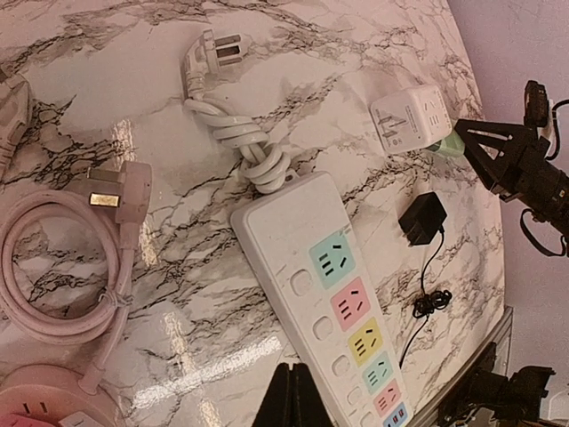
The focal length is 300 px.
**Question:** which one is more distant the surface at <532, 88> or the surface at <538, 296>
**Answer:** surface at <538, 296>

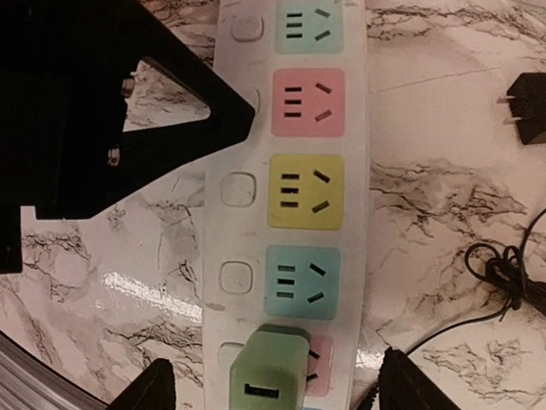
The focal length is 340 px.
**Question:** which one is more distant the surface at <475, 220> or the surface at <141, 273>
**Answer:** surface at <141, 273>

